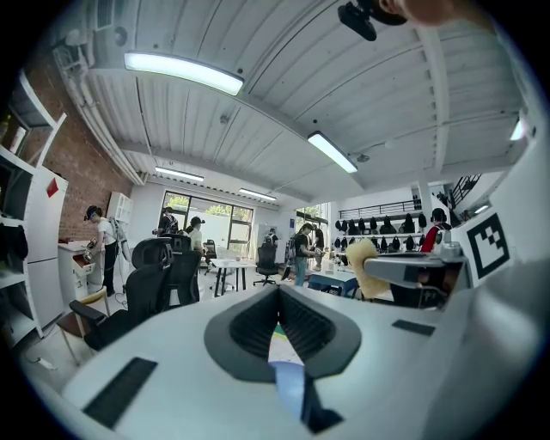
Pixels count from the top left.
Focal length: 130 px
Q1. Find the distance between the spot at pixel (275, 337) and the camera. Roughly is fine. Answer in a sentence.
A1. The depth of the spot at pixel (275, 337) is 43cm.

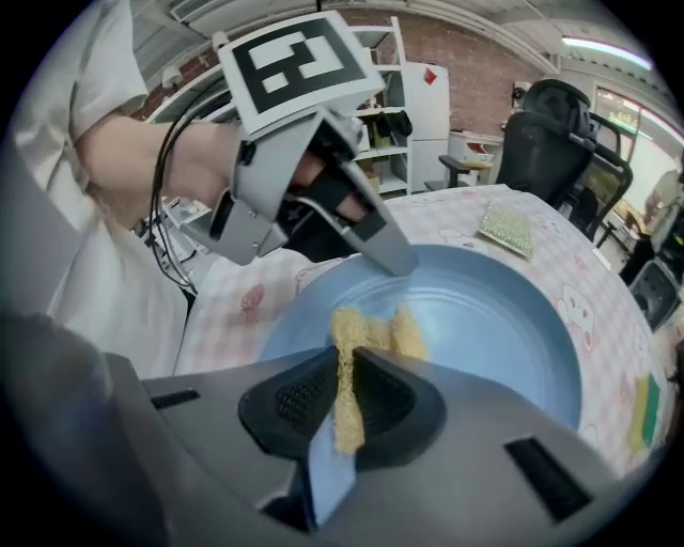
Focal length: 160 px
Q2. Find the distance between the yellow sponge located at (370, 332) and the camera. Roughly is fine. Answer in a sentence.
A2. The depth of the yellow sponge located at (370, 332) is 10cm.

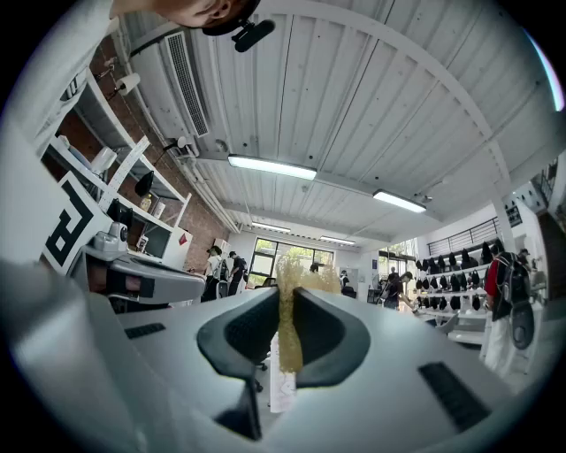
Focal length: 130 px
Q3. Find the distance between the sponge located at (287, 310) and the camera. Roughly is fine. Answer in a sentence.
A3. The depth of the sponge located at (287, 310) is 10cm.

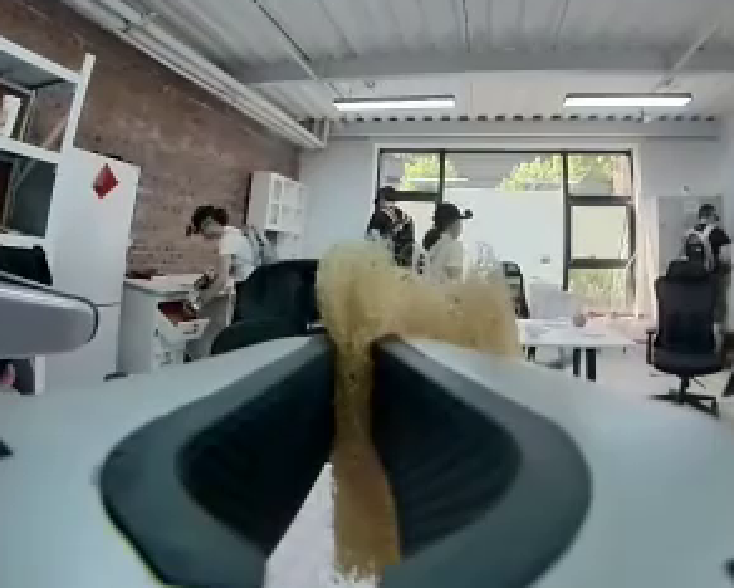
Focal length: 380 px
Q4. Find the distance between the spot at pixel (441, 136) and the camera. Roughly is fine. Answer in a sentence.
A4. The depth of the spot at pixel (441, 136) is 445cm.

